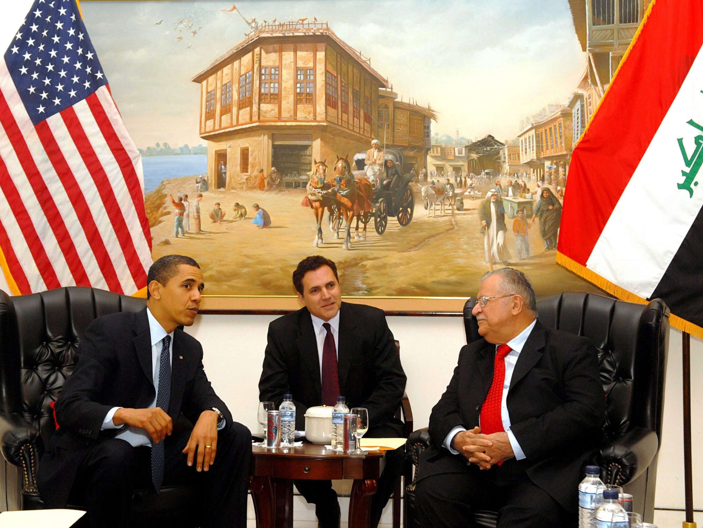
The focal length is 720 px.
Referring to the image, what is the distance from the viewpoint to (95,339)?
333 cm

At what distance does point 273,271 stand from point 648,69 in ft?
8.27

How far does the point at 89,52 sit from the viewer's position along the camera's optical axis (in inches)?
182

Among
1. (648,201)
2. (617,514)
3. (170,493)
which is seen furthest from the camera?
(648,201)

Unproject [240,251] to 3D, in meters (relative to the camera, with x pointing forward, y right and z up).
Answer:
(4.66, -0.71, 0.08)

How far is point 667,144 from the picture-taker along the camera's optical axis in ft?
13.2

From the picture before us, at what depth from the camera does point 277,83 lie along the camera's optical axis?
15.4ft

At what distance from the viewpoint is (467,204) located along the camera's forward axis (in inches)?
177

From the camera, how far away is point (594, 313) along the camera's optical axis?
366 cm

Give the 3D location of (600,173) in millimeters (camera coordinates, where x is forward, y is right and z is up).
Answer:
(4176, 1440, 525)

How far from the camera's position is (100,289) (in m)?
4.11

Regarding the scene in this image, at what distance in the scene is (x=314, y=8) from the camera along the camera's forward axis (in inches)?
183

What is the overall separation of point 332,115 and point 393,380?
1759mm

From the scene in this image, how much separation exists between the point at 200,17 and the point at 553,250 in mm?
2716

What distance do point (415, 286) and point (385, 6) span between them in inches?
70.0

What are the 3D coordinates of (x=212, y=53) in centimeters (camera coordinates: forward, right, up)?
(475, -91, 138)

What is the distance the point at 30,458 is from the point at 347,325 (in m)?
1.73

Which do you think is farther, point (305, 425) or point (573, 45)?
point (573, 45)

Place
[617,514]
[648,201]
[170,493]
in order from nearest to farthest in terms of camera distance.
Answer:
[617,514] < [170,493] < [648,201]

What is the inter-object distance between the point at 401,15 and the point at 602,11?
1212 millimetres

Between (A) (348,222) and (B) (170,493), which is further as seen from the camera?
(A) (348,222)

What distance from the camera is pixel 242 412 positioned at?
4707 millimetres

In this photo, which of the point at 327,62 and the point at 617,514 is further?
the point at 327,62
